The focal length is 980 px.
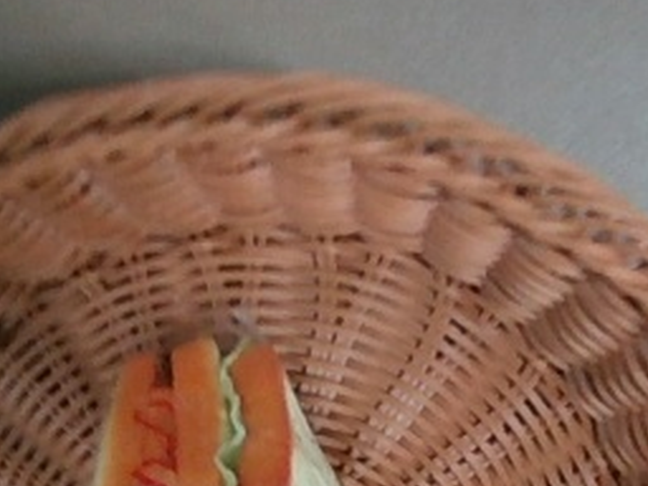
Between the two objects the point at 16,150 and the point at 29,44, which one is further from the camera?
the point at 29,44

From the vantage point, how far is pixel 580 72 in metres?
0.277

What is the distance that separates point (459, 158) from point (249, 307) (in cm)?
7.4

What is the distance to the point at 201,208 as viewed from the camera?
0.849 feet

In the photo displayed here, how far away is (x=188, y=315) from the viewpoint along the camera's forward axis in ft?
0.883

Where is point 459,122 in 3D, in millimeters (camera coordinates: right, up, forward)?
(30, 26, 229)

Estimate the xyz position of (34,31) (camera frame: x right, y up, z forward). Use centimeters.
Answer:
(-8.0, 5.7, 27.6)

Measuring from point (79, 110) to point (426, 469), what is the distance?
0.135m

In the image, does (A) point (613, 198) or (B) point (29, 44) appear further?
(B) point (29, 44)

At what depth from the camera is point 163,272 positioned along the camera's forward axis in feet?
0.893

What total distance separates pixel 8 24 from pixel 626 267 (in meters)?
0.175

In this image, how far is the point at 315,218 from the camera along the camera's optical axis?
10.29 inches

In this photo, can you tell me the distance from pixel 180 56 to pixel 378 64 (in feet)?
0.177

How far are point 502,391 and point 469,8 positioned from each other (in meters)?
0.104

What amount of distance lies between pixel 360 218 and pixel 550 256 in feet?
0.163

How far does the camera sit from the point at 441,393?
0.273 m

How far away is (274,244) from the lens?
10.72 inches

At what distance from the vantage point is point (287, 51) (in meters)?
0.276

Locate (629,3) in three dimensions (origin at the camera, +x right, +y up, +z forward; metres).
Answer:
(0.081, 0.062, 0.276)

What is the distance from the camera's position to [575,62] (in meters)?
0.277
